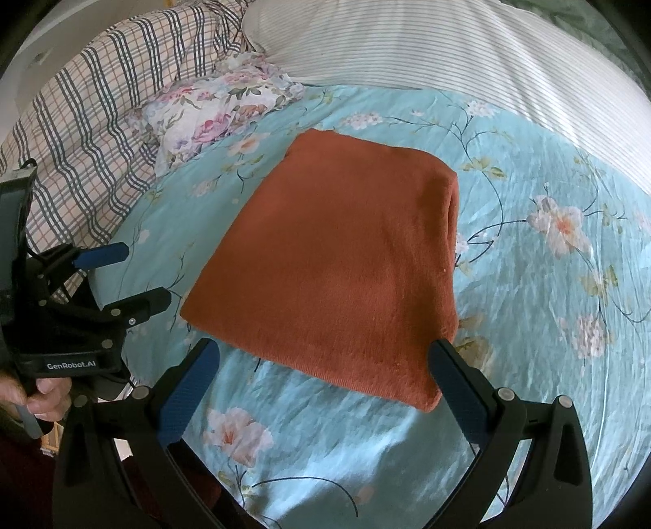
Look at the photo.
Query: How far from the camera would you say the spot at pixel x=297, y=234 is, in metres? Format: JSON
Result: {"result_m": 0.221}
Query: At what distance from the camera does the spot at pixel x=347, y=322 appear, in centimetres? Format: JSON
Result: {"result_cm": 17.1}
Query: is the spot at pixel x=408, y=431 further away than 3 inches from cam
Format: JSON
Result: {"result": true}
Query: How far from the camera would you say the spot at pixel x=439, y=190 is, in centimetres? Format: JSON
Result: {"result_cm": 22.1}
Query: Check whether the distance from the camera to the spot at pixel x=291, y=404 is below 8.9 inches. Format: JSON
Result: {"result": true}
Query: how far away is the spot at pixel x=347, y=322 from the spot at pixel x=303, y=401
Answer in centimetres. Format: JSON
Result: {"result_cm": 6.9}
